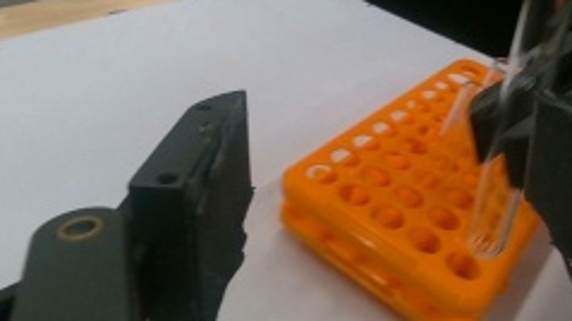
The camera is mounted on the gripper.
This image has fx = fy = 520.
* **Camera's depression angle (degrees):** 39 deg
